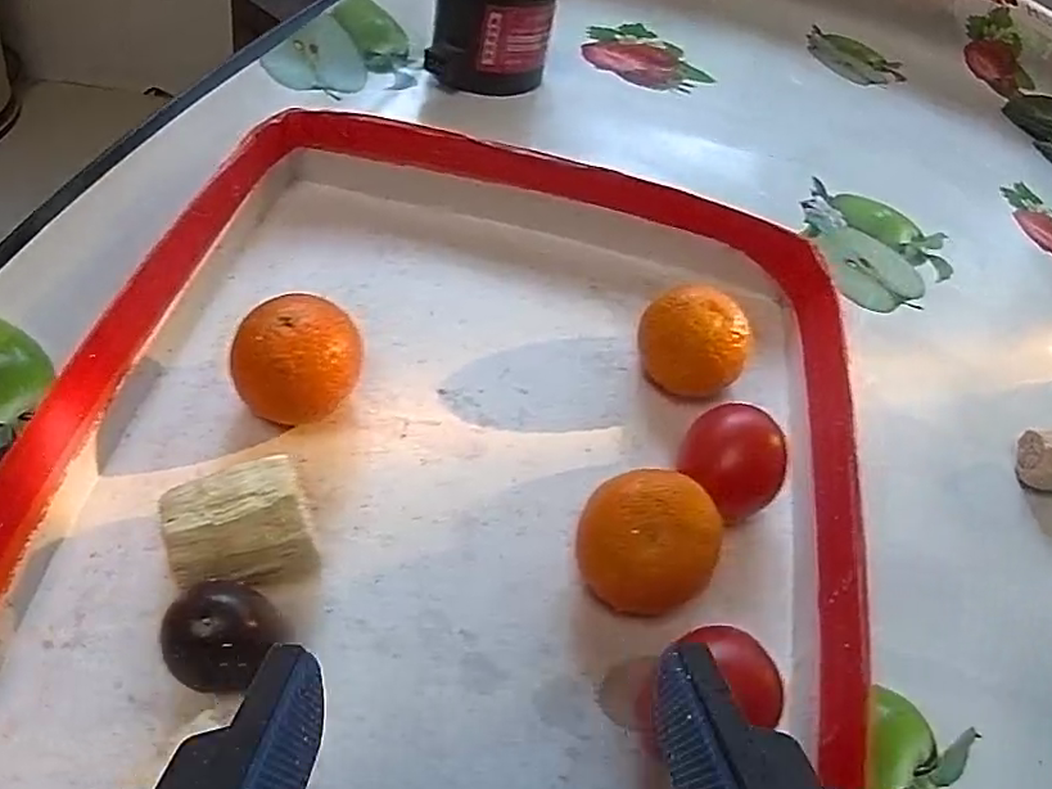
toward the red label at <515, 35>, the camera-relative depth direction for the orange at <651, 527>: farther
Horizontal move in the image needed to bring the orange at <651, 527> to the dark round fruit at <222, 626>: left.
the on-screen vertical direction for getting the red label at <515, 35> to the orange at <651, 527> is down
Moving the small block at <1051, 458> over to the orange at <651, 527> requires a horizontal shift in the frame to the left.
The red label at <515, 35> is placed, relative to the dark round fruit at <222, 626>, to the right in this shot.
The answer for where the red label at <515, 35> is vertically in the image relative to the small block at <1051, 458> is up.
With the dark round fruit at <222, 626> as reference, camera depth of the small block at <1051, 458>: farther.
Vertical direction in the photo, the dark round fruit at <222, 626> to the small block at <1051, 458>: up.
